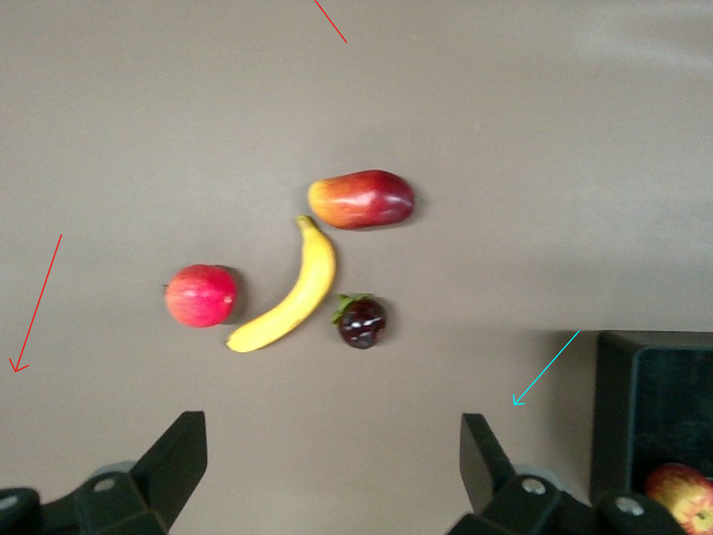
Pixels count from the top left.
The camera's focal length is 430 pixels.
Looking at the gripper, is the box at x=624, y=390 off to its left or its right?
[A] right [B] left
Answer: A
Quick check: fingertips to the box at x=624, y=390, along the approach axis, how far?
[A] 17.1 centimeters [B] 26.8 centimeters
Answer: B
